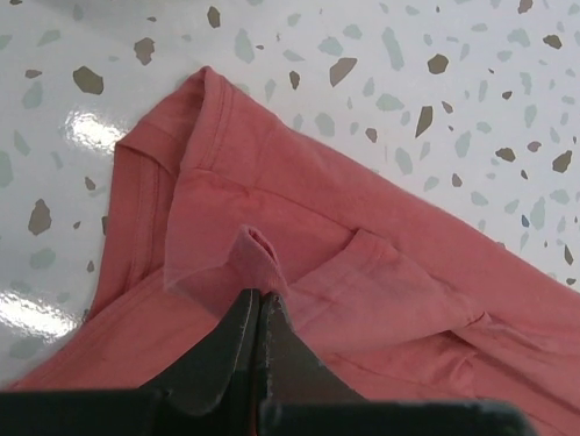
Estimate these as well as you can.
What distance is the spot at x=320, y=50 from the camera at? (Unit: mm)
Approx. 315 mm
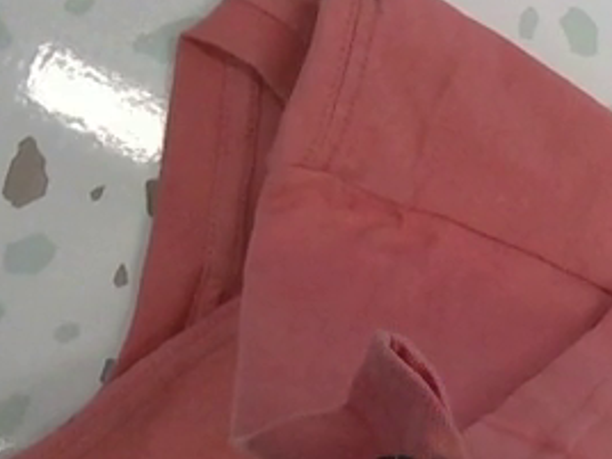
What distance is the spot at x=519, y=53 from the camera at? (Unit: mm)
Approx. 300 mm
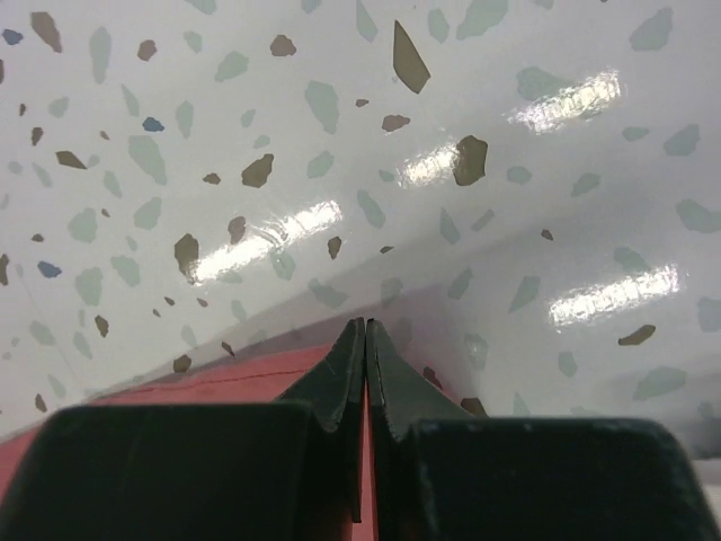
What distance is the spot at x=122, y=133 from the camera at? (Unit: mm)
Approx. 209 mm
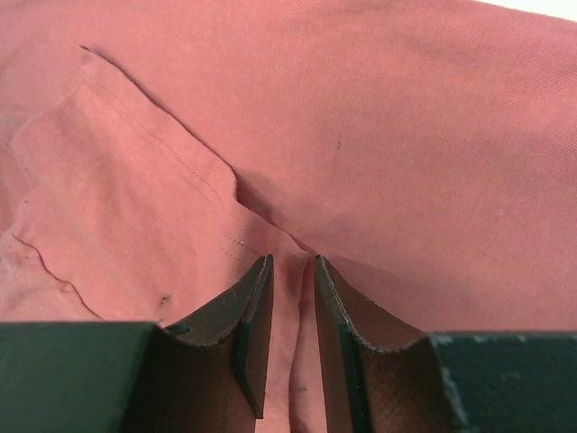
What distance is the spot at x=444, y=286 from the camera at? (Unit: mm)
Approx. 138 mm
